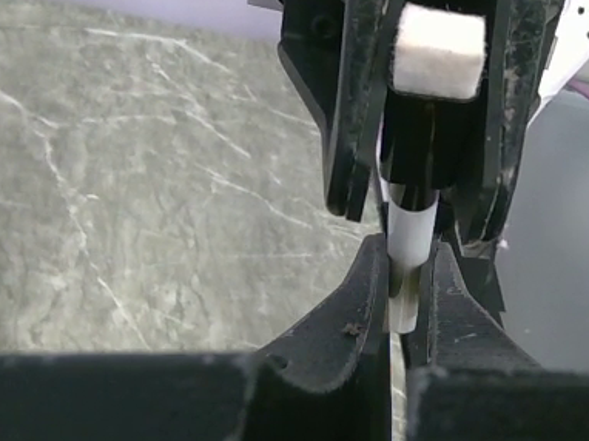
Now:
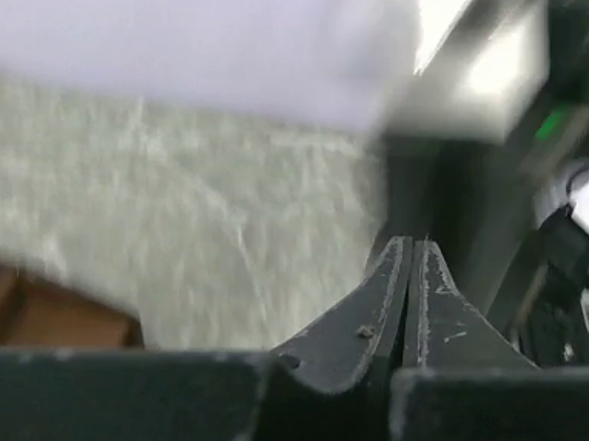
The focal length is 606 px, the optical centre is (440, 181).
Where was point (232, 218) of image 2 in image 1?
[35, 125]
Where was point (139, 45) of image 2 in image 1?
out of view
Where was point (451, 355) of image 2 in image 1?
on the gripper
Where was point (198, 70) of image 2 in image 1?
out of view
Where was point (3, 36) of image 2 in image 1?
out of view
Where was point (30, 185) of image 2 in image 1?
out of view
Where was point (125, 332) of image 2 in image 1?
out of view
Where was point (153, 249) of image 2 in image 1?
out of view
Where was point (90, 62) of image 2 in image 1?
out of view
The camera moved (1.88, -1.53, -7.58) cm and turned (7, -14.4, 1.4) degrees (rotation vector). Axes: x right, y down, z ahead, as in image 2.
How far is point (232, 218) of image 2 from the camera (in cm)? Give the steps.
Match in image 1: (35, 125)
Lens distortion: small
Corrected for the turn = (35, 125) rotated by (-7, 14.4, -1.4) degrees = (228, 209)
Shift in y = 209 - 218 = -9 px, too small to triangulate
Estimated depth: about 71.3 cm
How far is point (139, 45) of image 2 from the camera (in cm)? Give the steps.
Match in image 1: out of view, so can't triangulate
Estimated depth: about 78.0 cm
